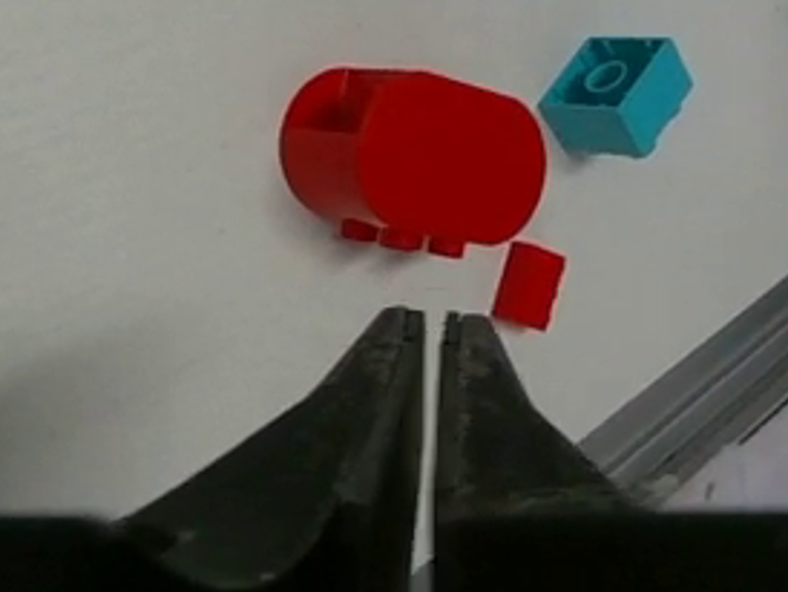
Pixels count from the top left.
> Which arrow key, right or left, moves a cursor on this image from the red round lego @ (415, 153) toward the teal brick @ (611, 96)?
right
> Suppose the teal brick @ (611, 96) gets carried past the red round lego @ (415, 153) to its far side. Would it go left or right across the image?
left
